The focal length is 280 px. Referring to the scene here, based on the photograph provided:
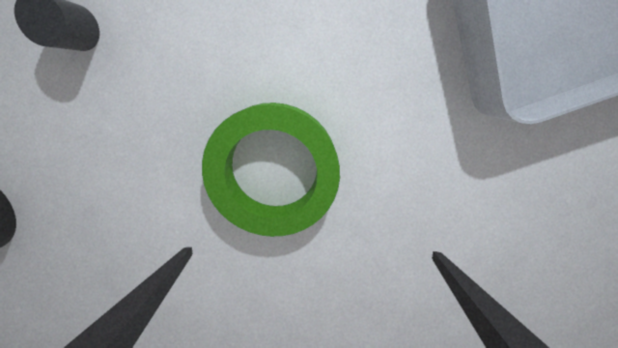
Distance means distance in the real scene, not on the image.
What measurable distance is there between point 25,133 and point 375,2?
12.31 inches

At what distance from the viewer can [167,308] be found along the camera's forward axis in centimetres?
30.3

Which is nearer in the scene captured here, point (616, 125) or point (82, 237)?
point (616, 125)

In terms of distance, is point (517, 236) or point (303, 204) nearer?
point (303, 204)

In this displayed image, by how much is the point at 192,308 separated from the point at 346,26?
316 millimetres

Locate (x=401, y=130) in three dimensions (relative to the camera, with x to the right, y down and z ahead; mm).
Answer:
(79, -38, 239)

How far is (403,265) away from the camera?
283mm

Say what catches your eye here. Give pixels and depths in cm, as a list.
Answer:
- cap (57, 24): 18.6 cm

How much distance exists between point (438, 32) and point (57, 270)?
423 millimetres

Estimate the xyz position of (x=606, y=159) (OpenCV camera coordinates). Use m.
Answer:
(0.263, -0.013, 0.246)

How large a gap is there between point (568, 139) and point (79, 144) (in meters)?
0.426

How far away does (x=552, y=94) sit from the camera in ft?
0.741

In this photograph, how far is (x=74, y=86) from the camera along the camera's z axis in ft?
0.753

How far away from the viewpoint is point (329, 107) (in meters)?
0.233

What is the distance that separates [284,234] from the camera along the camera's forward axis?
0.245 m

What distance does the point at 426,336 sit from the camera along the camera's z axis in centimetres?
31.4

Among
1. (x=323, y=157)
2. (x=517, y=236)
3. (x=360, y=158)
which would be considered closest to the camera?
(x=323, y=157)

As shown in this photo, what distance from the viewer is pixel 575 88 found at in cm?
22.4
